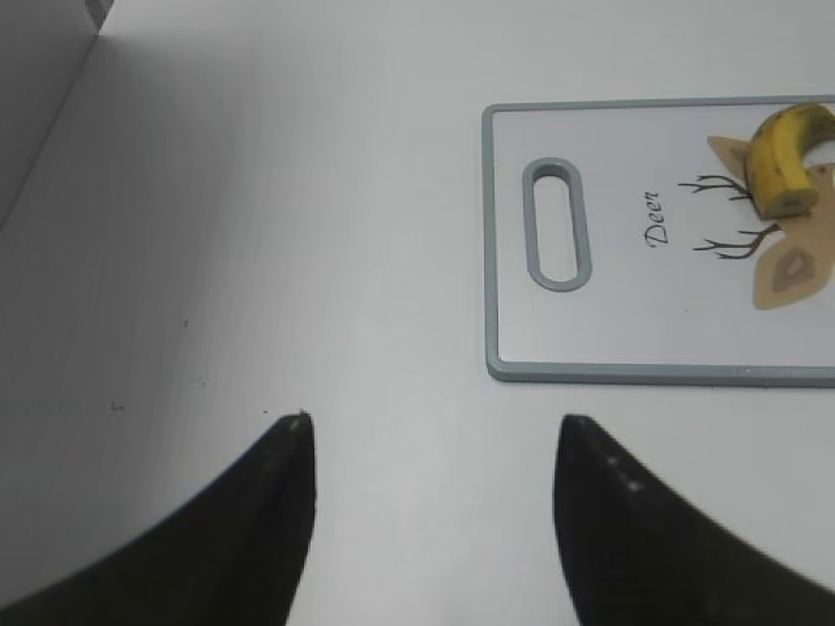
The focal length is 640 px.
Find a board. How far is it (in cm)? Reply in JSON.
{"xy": [654, 312], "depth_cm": 38.9}
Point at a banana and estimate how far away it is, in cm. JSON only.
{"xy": [780, 188], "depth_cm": 39.6}
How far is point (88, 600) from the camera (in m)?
0.063
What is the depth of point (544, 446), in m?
0.356
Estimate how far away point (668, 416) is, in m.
0.359
